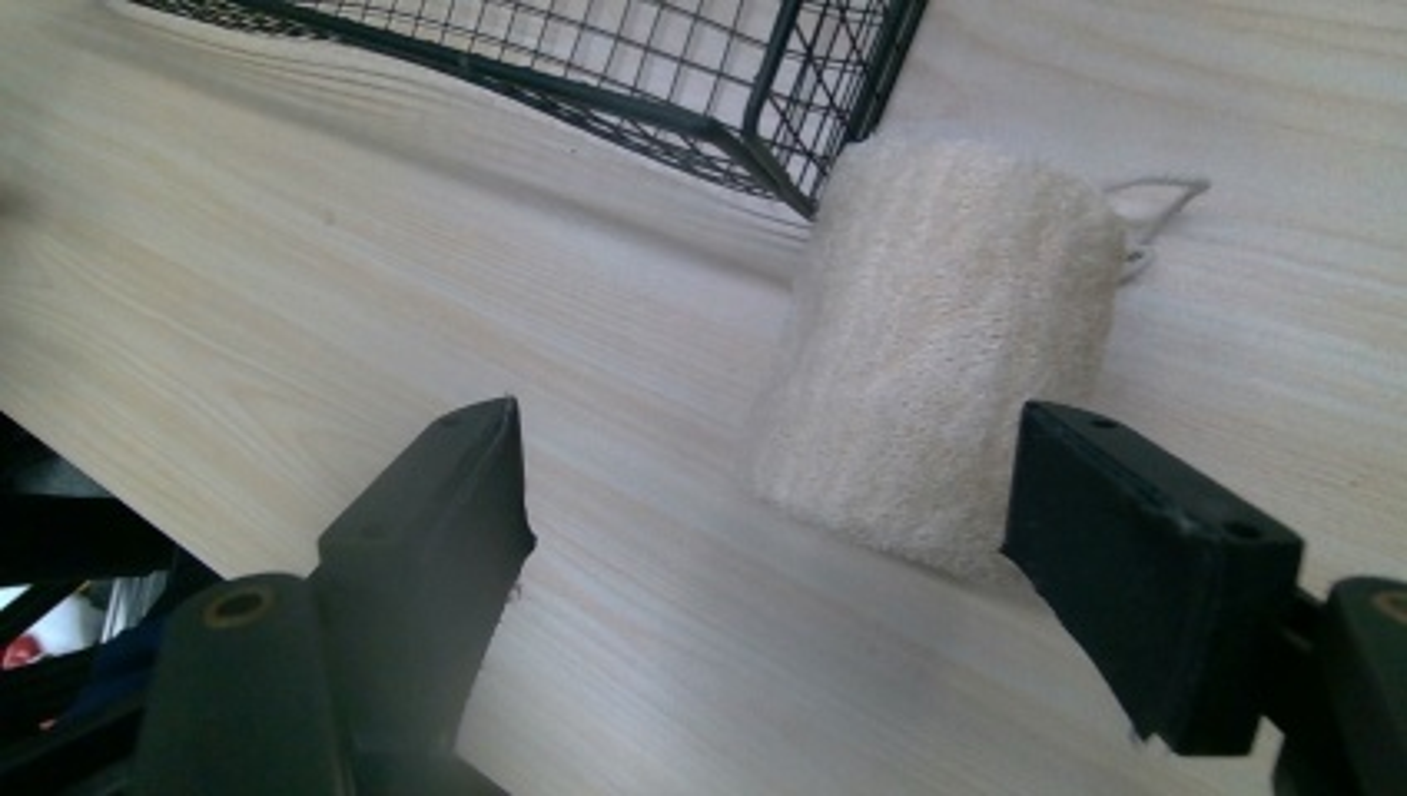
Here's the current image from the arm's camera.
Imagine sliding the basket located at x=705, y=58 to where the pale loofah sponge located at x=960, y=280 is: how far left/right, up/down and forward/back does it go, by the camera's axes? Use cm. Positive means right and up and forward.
[4.5, -7.8, -8.1]
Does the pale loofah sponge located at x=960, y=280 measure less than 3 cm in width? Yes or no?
No.
